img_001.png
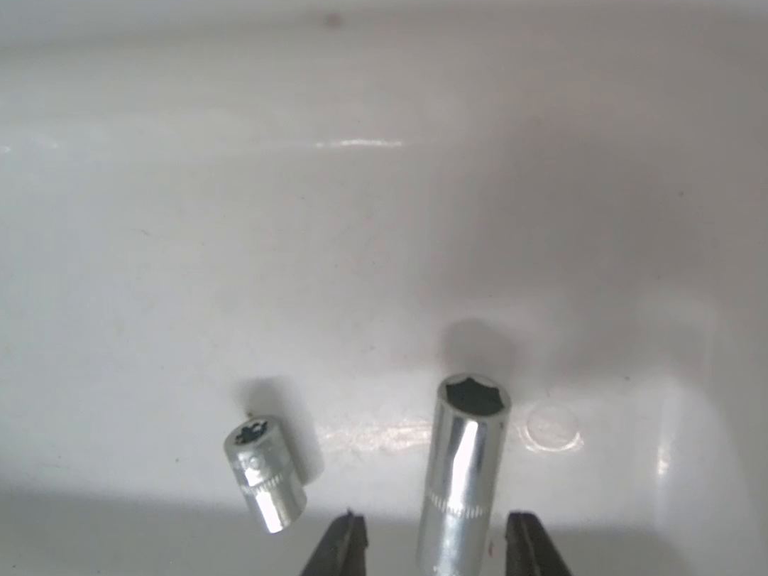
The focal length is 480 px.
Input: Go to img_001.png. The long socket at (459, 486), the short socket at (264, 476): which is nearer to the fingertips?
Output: That would be the long socket.
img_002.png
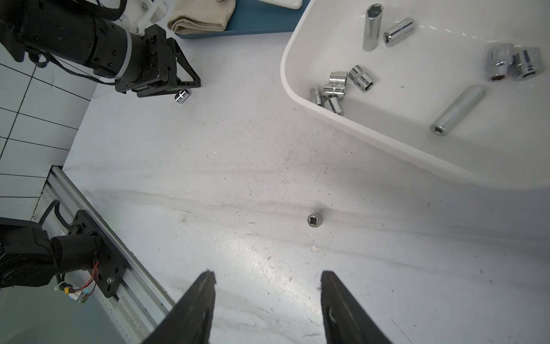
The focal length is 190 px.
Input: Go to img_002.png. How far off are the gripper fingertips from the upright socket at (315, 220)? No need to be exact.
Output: The fingertips are 14 cm from the upright socket at (315, 220).
